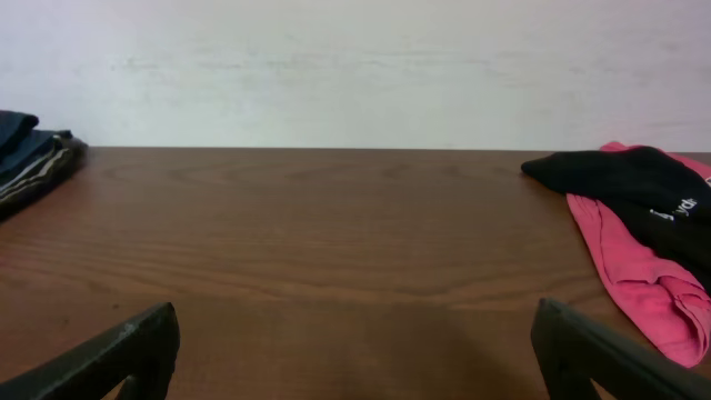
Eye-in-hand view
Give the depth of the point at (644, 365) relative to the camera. 2.4 inches
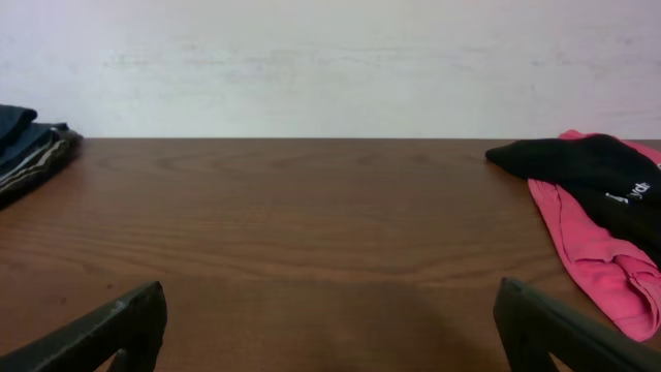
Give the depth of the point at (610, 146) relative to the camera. 18.5 inches
